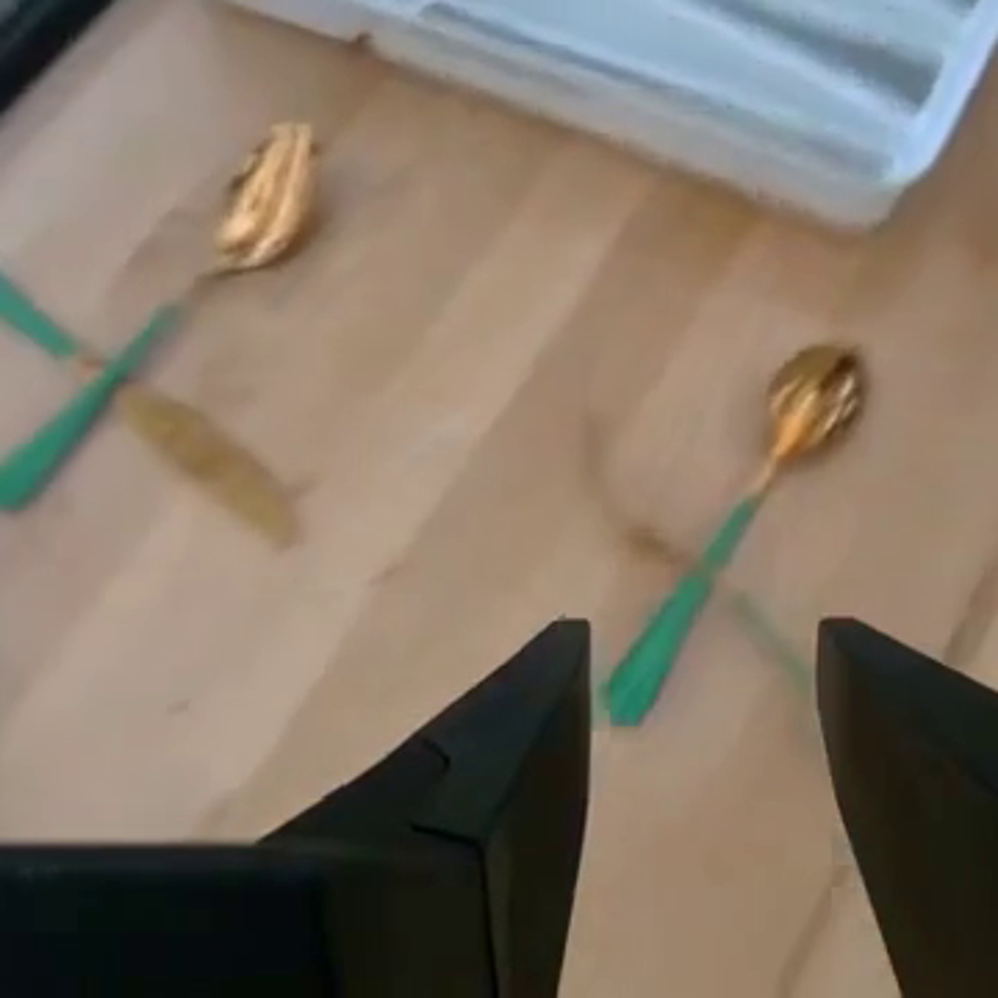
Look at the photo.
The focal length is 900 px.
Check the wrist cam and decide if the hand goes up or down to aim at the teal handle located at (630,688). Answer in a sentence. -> To face the teal handle located at (630,688) head-on, the arm should shift in its camera frame down.
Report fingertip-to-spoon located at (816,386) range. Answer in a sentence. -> The Euclidean distance from the gripper fingertips to the spoon located at (816,386) is 251 millimetres.
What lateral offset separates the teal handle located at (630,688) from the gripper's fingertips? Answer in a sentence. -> The off-center distance of the teal handle located at (630,688) from the gripper centerline is 6 millimetres to the left.
